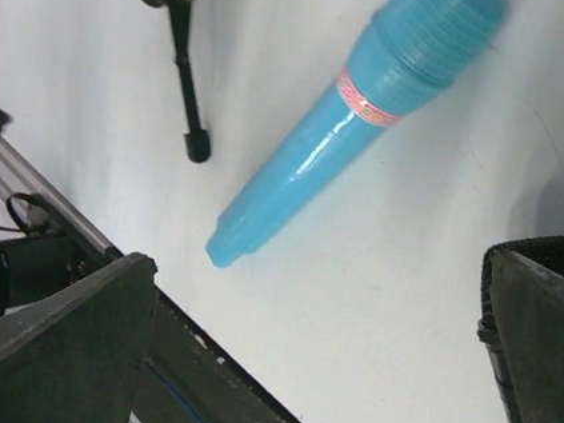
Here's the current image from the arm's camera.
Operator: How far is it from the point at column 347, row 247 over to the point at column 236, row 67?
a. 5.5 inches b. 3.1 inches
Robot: a.
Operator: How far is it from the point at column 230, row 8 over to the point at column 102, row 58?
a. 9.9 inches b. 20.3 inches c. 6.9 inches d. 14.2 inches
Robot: c.
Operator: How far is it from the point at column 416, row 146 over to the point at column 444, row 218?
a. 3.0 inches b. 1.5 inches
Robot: b.
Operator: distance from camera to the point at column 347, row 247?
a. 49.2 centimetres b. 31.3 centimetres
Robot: b.
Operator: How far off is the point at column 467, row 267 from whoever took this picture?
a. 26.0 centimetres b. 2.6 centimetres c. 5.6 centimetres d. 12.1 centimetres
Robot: a.
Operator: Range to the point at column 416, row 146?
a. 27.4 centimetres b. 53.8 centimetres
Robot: a.
